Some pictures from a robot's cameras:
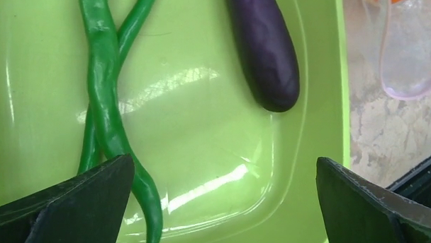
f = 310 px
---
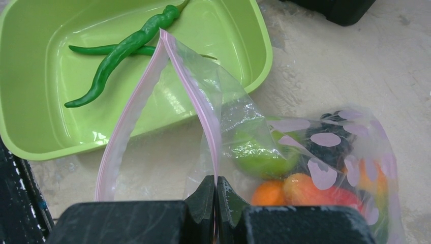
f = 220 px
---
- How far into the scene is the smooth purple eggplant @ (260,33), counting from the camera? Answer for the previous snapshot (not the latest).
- Somewhere near 27 cm.
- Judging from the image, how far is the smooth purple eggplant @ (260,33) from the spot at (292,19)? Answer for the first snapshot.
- Roughly 6 cm.
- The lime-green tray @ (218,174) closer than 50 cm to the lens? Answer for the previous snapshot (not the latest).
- yes
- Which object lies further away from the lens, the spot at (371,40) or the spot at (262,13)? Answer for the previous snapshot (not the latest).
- It would be the spot at (371,40).
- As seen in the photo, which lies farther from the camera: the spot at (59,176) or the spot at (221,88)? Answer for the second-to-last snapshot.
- I think the spot at (221,88).
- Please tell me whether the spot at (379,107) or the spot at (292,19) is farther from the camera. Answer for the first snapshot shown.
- It would be the spot at (379,107).
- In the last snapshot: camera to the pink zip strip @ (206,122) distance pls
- The camera is 13 cm from the pink zip strip @ (206,122).
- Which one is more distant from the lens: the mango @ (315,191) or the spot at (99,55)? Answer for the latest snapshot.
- The spot at (99,55) is farther.
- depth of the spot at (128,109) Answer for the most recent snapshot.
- I'd estimate 18 cm.
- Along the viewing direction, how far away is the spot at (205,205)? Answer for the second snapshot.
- 9 cm from the camera.
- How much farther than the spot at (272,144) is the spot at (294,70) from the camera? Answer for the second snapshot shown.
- By about 13 cm.
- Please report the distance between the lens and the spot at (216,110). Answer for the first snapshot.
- Its depth is about 30 cm.
